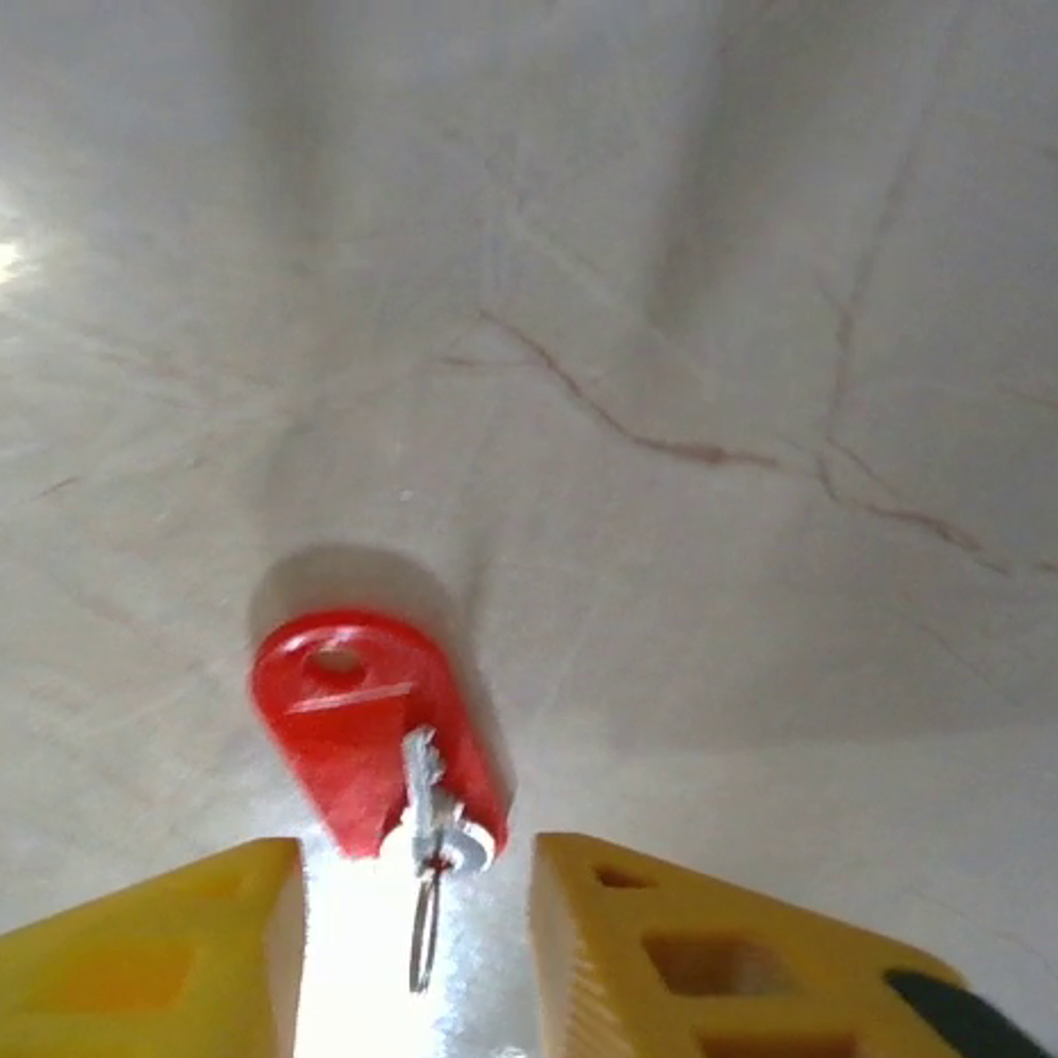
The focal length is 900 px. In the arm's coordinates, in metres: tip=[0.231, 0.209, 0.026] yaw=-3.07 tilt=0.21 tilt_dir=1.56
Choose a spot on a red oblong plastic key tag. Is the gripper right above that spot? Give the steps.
Red oblong plastic key tag: at (344, 681)
Going straight down, the gripper lands at: (416, 780)
Gap right in the image ~ -0.008 m
Gap up in the image ~ 0.016 m
Image right, in the arm's axes = (cos(yaw), sin(yaw)) = (cos(-3.07), sin(-3.07)) = (-0.997, -0.072)
Image up, in the arm's axes = (-sin(yaw), cos(yaw)) = (0.072, -0.997)
Move = gap right * image right + gap up * image up = -0.008 * (-0.997, -0.072) + 0.016 * (0.072, -0.997) = (0.009, -0.015) m
New position = tip + move = (0.231, 0.209) + (0.009, -0.015) = (0.240, 0.194) m
Length of the move = sqrt(0.009**2 + (-0.015)**2) = 0.017 m
Lined up (within 0.02 m)? 0.017 < 0.02, so yes
